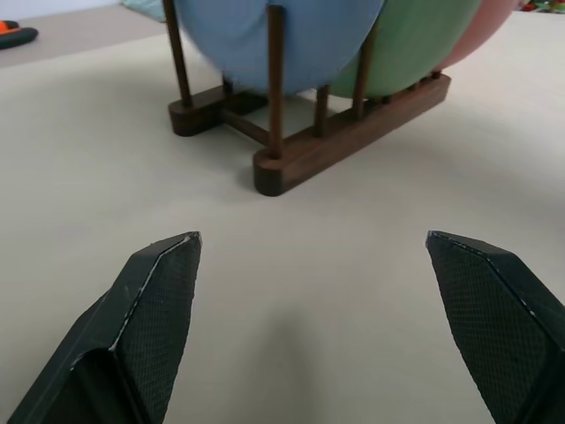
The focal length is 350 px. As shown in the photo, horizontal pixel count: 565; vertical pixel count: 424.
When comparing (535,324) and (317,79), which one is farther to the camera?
(317,79)

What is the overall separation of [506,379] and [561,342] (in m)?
0.016

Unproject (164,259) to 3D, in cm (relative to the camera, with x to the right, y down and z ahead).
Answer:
(-2.6, 1.0, 7.6)

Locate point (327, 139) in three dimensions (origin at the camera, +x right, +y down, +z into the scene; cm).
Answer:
(2.9, -5.0, 22.9)

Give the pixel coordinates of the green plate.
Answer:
(416, 44)

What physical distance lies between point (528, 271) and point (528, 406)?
0.083 feet

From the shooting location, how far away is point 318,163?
226 millimetres

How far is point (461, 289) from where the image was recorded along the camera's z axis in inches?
3.32

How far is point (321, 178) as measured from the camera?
225mm

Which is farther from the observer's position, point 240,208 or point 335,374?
point 240,208

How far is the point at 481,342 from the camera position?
75 millimetres

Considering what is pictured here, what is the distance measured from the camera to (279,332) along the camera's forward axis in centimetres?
13.7

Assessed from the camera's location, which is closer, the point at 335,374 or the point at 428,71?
the point at 335,374

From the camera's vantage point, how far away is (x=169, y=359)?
2.95 inches

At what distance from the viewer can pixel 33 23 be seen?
0.501 meters

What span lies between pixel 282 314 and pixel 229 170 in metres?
0.118

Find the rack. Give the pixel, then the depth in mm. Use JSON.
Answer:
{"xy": [352, 132], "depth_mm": 243}

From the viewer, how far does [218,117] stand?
0.892ft
